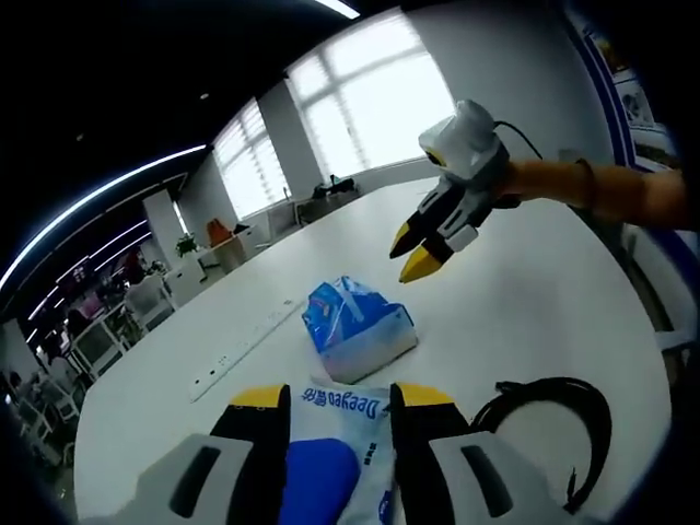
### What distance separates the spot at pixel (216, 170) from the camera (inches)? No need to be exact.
159 inches

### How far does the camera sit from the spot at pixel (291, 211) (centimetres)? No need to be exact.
271 centimetres

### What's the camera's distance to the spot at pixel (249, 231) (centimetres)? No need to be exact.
334 centimetres

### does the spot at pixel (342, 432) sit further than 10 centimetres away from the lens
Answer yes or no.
yes

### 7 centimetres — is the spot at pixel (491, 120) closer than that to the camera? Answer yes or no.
no

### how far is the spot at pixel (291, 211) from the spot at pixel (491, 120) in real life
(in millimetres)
2777 millimetres

